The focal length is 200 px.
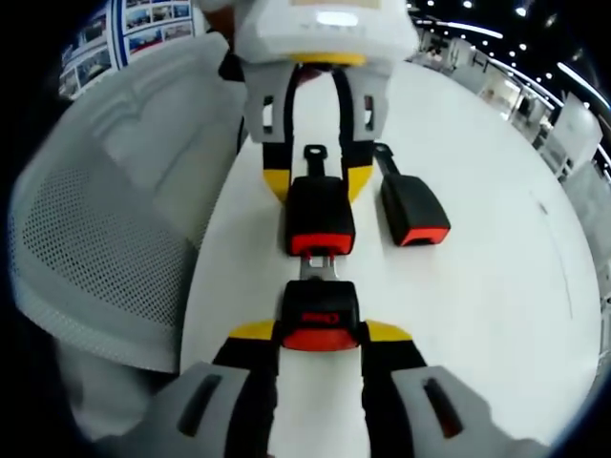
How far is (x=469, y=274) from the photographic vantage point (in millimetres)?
150

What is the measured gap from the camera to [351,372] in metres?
0.12

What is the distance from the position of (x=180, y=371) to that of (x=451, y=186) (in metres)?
0.35

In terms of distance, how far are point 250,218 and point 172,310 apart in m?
0.11

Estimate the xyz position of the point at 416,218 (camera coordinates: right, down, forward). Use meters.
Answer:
(0.083, -0.013, 0.145)

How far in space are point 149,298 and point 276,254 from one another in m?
0.12

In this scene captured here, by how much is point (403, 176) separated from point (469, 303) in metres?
0.14

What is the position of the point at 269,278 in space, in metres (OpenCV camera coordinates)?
(-0.033, 0.034, 0.152)

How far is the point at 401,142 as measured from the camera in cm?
25.7

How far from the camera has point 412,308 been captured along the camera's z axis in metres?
0.14

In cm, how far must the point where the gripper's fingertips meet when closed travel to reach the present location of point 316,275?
3.8

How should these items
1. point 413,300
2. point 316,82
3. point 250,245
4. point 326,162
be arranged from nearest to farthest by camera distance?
point 413,300
point 250,245
point 326,162
point 316,82

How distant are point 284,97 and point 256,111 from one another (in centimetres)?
2.1

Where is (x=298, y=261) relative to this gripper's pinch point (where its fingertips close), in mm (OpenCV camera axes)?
(-15, -40, 34)

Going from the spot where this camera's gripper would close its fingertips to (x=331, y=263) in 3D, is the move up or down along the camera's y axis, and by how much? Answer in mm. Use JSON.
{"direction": "up", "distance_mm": 40}

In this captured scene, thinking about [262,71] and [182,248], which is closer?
[262,71]

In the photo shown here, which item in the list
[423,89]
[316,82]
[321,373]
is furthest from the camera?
[423,89]

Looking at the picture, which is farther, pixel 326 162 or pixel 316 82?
pixel 316 82

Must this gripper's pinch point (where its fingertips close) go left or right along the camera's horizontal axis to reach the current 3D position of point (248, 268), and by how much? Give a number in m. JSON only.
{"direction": "left", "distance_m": 0.055}

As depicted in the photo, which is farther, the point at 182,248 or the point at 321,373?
the point at 182,248

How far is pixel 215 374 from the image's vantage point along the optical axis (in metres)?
0.05

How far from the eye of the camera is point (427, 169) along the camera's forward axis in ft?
0.74

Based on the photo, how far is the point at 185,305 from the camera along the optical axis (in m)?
0.15

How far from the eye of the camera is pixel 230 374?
0.176 ft

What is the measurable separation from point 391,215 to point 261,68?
0.498ft

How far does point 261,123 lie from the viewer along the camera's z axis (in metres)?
0.12

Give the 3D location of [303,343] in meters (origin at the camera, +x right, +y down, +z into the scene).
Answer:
(-0.005, 0.065, 0.109)
